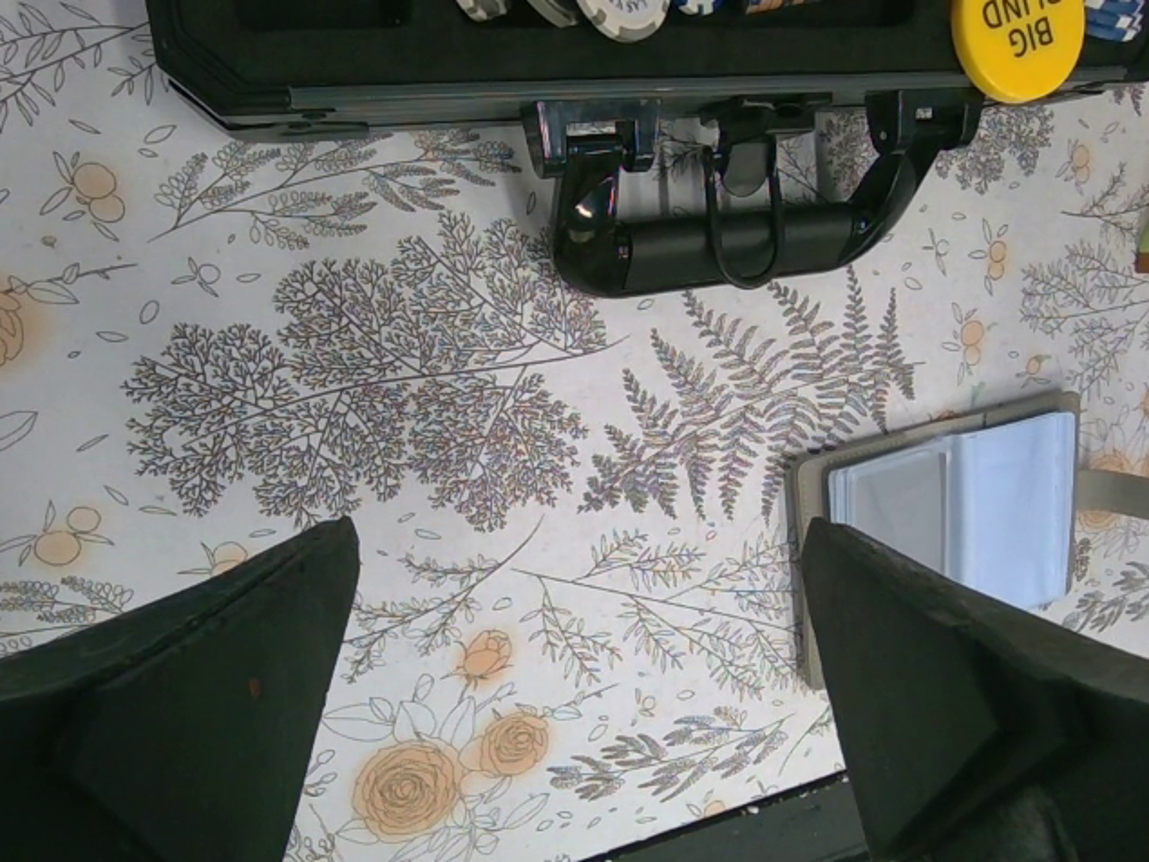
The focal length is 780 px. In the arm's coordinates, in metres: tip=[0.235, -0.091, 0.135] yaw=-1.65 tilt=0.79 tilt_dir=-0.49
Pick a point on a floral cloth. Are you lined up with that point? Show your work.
Floral cloth: pixel (194, 343)
Going straight down, the gripper lands at: (452, 442)
Gap right in the image ≈ -0.076 m
Gap up in the image ≈ 0.035 m
Image right, in the arm's axes = (cos(yaw), sin(yaw)) = (cos(-1.65), sin(-1.65)) = (-0.079, -0.997)
Image up, in the arm's axes = (-sin(yaw), cos(yaw)) = (0.997, -0.079)
Move = gap right × image right + gap up × image up = -0.076 × (-0.079, -0.997) + 0.035 × (0.997, -0.079) = (0.041, 0.073) m
New position = tip + move = (0.235, -0.091) + (0.041, 0.073) = (0.276, -0.018) m
Length of the move = √(0.041² + 0.073²) = 0.084 m
Lined up (within 0.02 m)? 0.084 ≥ 0.02, so no
